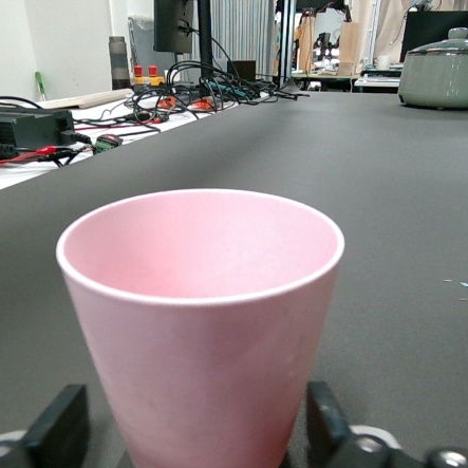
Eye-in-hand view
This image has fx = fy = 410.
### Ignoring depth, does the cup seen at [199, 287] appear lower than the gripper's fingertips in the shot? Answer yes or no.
no

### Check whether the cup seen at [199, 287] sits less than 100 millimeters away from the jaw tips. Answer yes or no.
yes

